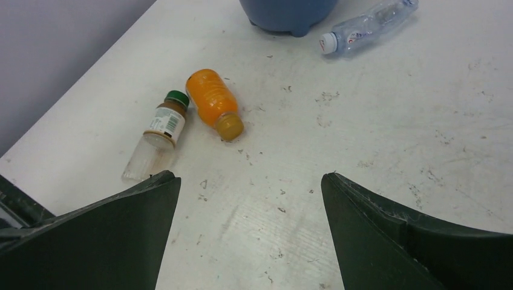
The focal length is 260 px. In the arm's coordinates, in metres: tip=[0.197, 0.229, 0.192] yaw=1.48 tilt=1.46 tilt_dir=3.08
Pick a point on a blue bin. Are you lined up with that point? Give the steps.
Blue bin: at (278, 15)
Spot straight below the gripper: (295, 248)
Error right in the picture ≈ 0.010 m (as if seen from straight overhead; perspective puts the point's pixel left of the landing spot)
Error up in the picture ≈ 0.393 m
Picture right, in the arm's axes = (cos(yaw), sin(yaw)) = (cos(1.48), sin(1.48)) = (0.091, 0.996)
Picture up, in the arm's axes = (-sin(yaw), cos(yaw)) = (-0.996, 0.091)
Move = error right × picture right + error up × picture up = 0.010 × (0.091, 0.996) + 0.393 × (-0.996, 0.091) = (-0.391, 0.046) m
New position = tip + move = (0.197, 0.229) + (-0.391, 0.046) = (-0.194, 0.275) m
Length of the move = √((-0.391)² + 0.046²) = 0.394 m
Lined up (within 0.02 m)? 0.394 ≥ 0.02, so no
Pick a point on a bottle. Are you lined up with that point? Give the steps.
Bottle: at (152, 156)
Spot straight below the gripper: (295, 248)
Error right in the picture ≈ -0.204 m
Error up in the picture ≈ 0.138 m
Picture right, in the arm's axes = (cos(yaw), sin(yaw)) = (cos(1.48), sin(1.48)) = (0.091, 0.996)
Picture up, in the arm's axes = (-sin(yaw), cos(yaw)) = (-0.996, 0.091)
Move = error right × picture right + error up × picture up = -0.204 × (0.091, 0.996) + 0.138 × (-0.996, 0.091) = (-0.156, -0.191) m
New position = tip + move = (0.197, 0.229) + (-0.156, -0.191) = (0.041, 0.038) m
Length of the move = √((-0.156)² + (-0.191)²) = 0.247 m
Lined up (within 0.02 m)? 0.247 ≥ 0.02, so no
